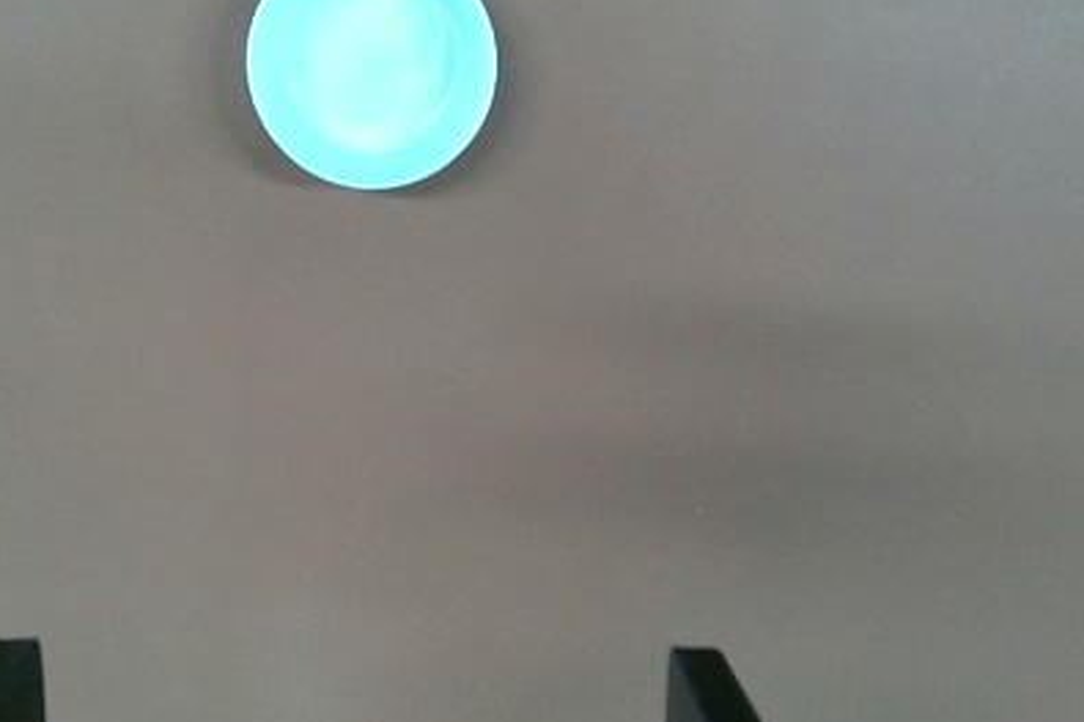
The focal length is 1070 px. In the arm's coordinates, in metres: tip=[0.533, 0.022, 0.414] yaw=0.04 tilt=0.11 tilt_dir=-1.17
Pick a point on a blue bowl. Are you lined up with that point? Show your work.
Blue bowl: pixel (369, 48)
Spot straight below the gripper: (377, 229)
Error right in the image: about -0.001 m
Error up in the image: about 0.095 m
Image right, in the arm's axes = (cos(yaw), sin(yaw)) = (cos(0.04), sin(0.04)) = (0.999, 0.040)
Image up, in the arm's axes = (-sin(yaw), cos(yaw)) = (-0.040, 0.999)
Move = error right * image right + error up * image up = -0.001 * (0.999, 0.040) + 0.095 * (-0.040, 0.999) = (-0.005, 0.095) m
New position = tip + move = (0.533, 0.022) + (-0.005, 0.095) = (0.528, 0.117) m
Length of the move = sqrt((-0.005)^2 + 0.095^2) = 0.095 m
Lined up (within 0.02 m)? 0.095 >= 0.02, so no
